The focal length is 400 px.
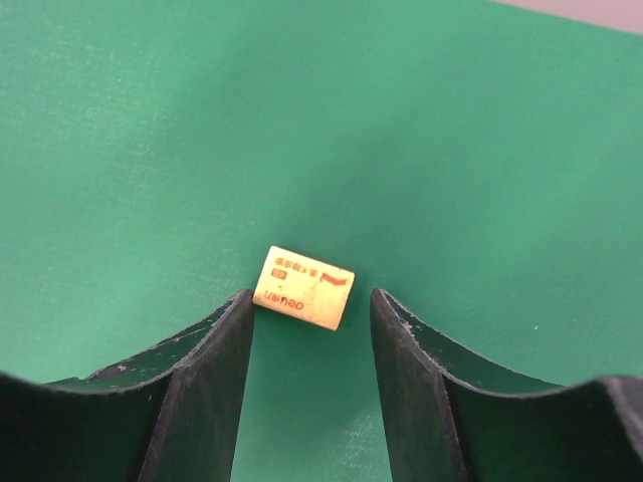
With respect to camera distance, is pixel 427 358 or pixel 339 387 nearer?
pixel 427 358

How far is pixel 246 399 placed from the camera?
0.488 ft

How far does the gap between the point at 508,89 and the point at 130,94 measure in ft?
0.48

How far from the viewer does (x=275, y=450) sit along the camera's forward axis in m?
0.15

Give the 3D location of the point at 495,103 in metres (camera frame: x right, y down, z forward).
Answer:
(0.068, -0.055, 0.153)

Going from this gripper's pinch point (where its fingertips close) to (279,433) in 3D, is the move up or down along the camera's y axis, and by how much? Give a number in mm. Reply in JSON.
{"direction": "down", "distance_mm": 52}

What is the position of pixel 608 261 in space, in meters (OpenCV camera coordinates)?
(0.114, 0.007, 0.154)

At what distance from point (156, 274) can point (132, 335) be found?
0.03 m

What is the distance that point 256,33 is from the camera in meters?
0.15

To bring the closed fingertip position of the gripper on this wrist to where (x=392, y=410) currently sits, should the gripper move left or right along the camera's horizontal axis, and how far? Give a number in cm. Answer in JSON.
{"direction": "right", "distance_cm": 2.3}

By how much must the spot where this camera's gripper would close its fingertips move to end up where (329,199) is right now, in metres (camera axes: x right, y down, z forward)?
(0.007, -0.037, 0.002)

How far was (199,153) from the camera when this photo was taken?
15.0 centimetres

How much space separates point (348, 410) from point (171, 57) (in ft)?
0.49

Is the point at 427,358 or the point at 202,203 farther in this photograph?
the point at 202,203

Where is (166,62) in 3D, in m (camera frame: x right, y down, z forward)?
(-0.059, -0.069, 0.148)

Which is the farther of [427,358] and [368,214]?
[368,214]

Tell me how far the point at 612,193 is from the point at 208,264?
0.527 ft

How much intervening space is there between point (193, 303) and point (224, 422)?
0.06 meters

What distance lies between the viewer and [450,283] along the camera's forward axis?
15.2 cm

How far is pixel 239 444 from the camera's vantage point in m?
0.15

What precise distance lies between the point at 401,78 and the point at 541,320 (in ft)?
0.36

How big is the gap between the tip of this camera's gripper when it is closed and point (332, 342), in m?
0.02

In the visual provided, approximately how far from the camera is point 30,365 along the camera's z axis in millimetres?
146

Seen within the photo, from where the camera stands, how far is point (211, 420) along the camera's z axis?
0.292 ft

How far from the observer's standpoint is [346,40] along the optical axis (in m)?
0.15
